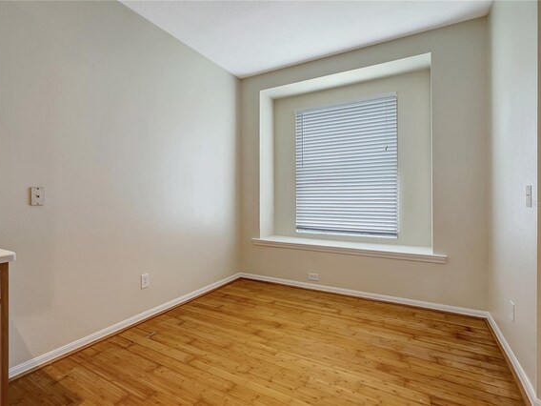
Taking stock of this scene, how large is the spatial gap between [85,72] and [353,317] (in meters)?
3.05

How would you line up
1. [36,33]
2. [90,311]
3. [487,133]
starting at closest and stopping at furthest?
1. [36,33]
2. [90,311]
3. [487,133]

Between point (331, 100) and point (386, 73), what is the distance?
695 mm

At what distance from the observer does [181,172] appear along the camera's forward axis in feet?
9.75

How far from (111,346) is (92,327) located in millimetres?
225

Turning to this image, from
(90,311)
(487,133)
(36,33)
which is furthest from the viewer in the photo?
(487,133)

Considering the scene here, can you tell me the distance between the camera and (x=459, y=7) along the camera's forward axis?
8.27 ft

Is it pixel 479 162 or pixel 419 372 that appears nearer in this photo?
pixel 419 372

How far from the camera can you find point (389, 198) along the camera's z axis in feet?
11.2

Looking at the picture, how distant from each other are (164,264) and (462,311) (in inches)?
115

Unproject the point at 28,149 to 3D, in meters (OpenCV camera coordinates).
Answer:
(-1.56, -0.35, 1.77)

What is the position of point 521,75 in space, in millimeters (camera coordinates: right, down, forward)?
(1516, -769, 1773)

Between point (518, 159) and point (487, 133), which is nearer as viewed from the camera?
point (518, 159)

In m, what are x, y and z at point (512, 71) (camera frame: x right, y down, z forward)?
(1.61, -0.88, 1.94)

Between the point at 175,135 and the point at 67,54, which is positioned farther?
the point at 175,135

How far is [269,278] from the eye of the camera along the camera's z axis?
3787 mm

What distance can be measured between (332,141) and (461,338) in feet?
8.13

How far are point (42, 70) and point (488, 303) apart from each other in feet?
13.3

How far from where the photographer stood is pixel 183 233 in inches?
118

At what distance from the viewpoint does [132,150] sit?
244 cm

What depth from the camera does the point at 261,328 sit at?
2.46 m

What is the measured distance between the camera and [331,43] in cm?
306

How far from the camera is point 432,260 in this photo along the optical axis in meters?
2.88
